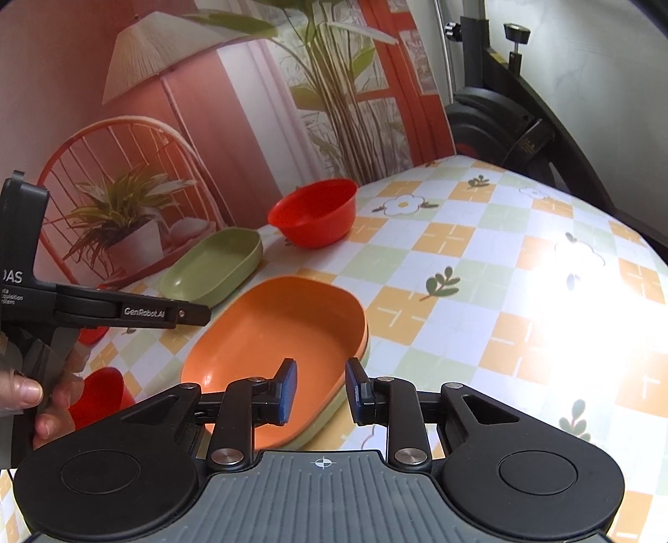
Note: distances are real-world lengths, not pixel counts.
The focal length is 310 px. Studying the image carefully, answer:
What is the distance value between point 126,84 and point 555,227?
2.211ft

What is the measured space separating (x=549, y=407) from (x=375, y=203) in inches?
13.55

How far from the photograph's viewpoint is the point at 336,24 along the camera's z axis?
0.419 metres

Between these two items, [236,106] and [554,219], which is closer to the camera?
[554,219]

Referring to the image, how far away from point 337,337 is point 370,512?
0.178m

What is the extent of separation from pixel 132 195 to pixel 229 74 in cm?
29.8

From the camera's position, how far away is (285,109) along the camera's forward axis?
510 millimetres

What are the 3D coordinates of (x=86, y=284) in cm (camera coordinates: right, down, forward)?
(-55.1, -1.7, 59.1)

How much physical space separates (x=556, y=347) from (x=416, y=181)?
33.1cm

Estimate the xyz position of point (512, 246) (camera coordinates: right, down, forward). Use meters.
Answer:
(0.192, -0.045, 0.266)

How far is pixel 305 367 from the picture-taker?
223 mm

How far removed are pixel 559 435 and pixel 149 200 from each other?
2.178ft

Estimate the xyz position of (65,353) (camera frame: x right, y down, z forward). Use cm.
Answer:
(-17.0, 4.1, 15.6)

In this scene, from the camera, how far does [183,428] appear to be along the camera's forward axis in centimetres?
6.8

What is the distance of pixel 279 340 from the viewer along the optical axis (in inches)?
9.71

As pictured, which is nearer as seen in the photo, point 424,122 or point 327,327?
point 327,327

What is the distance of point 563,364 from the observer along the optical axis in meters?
0.165

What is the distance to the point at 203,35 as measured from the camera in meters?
0.376

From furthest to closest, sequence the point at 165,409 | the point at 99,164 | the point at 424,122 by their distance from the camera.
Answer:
1. the point at 424,122
2. the point at 99,164
3. the point at 165,409

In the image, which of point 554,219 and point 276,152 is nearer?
point 554,219

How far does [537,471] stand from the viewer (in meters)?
0.043

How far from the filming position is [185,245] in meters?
0.616

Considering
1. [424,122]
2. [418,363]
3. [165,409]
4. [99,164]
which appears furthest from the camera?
[424,122]
